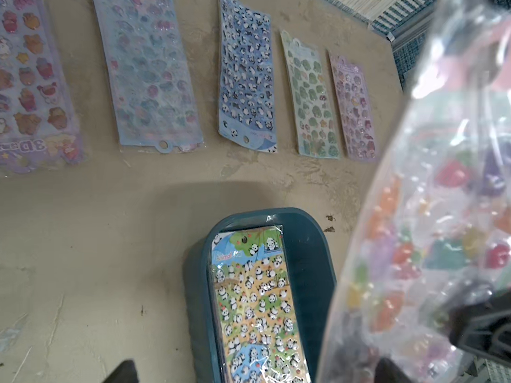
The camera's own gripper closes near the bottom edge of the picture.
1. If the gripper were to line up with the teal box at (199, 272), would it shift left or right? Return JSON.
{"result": "left"}
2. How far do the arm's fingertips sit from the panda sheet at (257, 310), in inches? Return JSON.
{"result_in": 9.6}
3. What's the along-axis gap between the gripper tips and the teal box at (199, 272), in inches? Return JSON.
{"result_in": 6.1}
